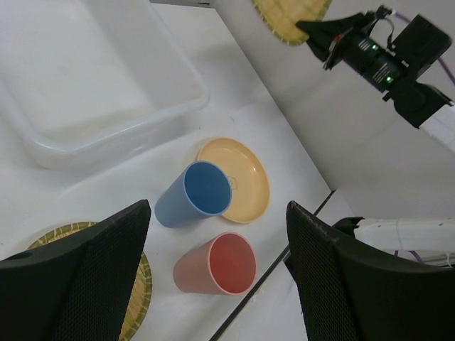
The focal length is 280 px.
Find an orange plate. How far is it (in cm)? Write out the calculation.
Pixel: (237, 161)
Edge pixels: (219, 138), (255, 219)
Span in pixels = √((255 − 219)² + (219 − 138)²) = 89 px
Actual span ≈ 19.8 cm
Depth = focal length × actual span ÷ span in pixels = 280 × 19.8 ÷ 89 = 62.3 cm
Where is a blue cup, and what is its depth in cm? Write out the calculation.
Pixel: (200, 195)
Edge pixels: (157, 202), (228, 182)
Span in pixels = √((228 − 157)² + (202 − 182)²) = 74 px
Actual span ≈ 12.8 cm
Depth = focal length × actual span ÷ span in pixels = 280 × 12.8 ÷ 74 = 48.4 cm
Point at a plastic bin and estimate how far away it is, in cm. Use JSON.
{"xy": [95, 71], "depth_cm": 52.7}
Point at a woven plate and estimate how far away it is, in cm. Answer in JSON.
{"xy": [141, 294], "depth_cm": 40.6}
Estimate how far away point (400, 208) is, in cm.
80.3
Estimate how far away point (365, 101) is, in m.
0.758
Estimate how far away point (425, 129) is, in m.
0.452
